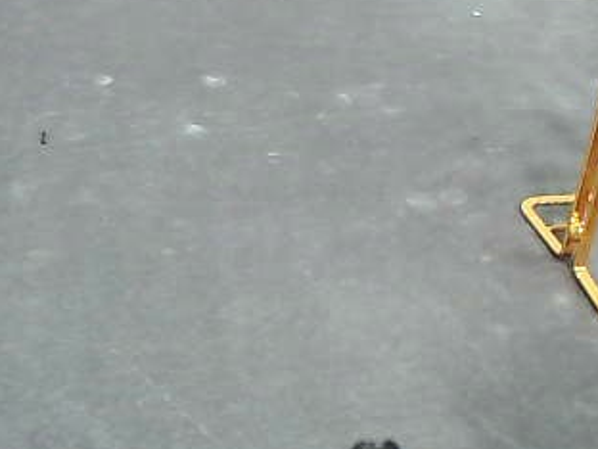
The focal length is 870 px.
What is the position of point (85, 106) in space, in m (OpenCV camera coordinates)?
(-0.119, -0.065, 0.509)

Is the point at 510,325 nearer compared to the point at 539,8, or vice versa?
the point at 510,325

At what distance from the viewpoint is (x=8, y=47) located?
57.9 cm

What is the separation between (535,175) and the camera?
465 mm

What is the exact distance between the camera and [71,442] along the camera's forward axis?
28.3cm

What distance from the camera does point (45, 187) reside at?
0.43 m

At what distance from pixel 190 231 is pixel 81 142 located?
0.10m

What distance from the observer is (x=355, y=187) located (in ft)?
1.45

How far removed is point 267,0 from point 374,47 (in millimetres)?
117

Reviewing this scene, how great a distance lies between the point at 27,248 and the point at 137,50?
0.800 feet

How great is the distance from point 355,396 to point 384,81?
307 millimetres

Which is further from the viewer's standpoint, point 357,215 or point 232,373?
point 357,215

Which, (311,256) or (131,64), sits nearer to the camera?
(311,256)

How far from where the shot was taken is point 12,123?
0.48 m

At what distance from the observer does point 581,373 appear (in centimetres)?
32.2

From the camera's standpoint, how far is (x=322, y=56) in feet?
1.97

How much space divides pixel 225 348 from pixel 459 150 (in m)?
0.22

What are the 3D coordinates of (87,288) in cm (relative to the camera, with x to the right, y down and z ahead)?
(-8.4, 2.6, 35.6)

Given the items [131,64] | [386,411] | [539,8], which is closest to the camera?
[386,411]

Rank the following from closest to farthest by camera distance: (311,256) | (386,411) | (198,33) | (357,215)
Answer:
(386,411) < (311,256) < (357,215) < (198,33)

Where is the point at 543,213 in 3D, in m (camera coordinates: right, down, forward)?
(0.122, -0.006, 0.429)

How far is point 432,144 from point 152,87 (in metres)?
0.17

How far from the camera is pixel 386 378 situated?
31.6 centimetres
